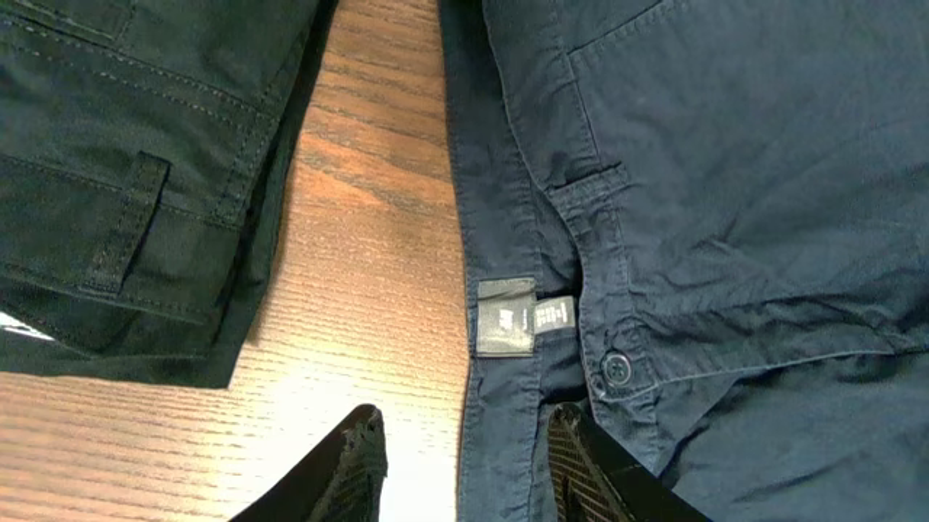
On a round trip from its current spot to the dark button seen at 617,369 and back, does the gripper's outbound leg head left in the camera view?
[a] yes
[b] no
b
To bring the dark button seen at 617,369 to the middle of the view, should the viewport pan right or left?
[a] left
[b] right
b
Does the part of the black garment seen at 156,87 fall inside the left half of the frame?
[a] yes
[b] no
a
